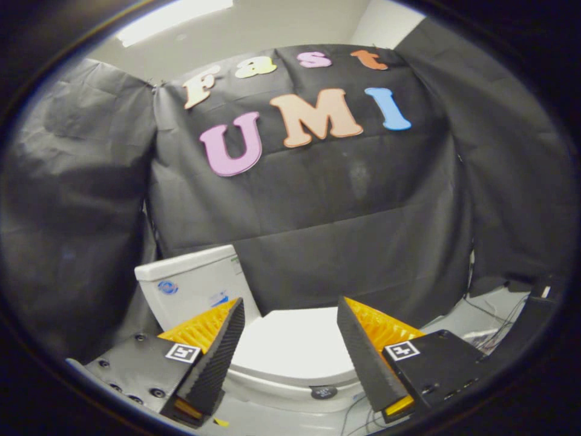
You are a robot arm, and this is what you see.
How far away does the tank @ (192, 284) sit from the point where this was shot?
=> 479 mm
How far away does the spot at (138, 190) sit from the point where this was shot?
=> 750 mm
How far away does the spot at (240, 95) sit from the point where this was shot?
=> 772 mm
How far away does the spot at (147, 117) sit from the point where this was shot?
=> 745 mm
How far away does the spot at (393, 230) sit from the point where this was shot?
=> 751 mm
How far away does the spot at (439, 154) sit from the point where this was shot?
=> 693 mm
